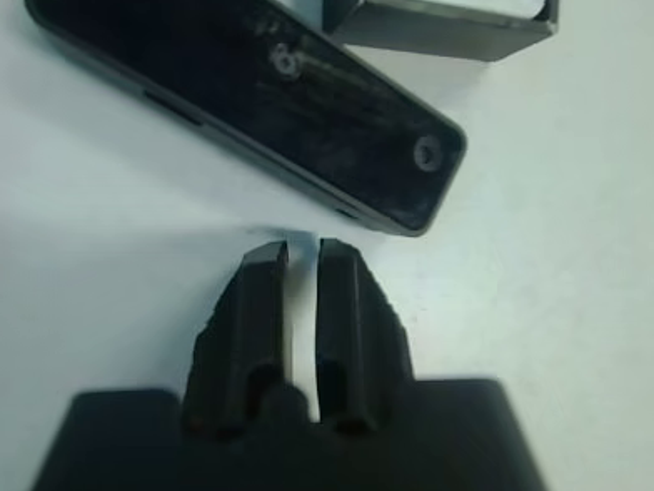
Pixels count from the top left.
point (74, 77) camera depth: 0.10 meters.
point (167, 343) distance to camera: 0.11 meters.
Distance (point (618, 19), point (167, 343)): 0.16 meters.
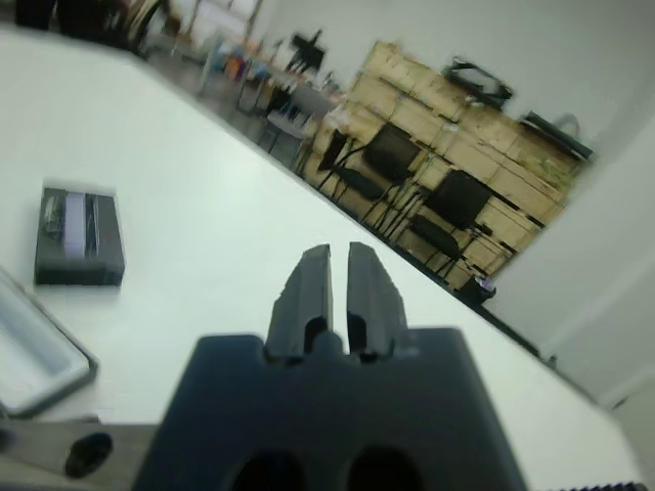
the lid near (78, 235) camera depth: 0.23 meters.
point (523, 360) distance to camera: 0.56 meters.
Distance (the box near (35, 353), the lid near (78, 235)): 0.10 meters.
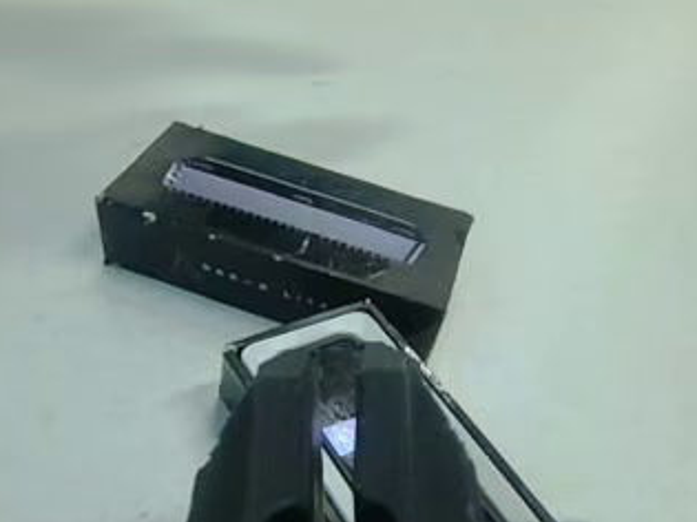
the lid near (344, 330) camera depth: 0.18 meters.
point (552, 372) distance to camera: 0.22 meters.
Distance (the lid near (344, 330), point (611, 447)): 0.09 meters.
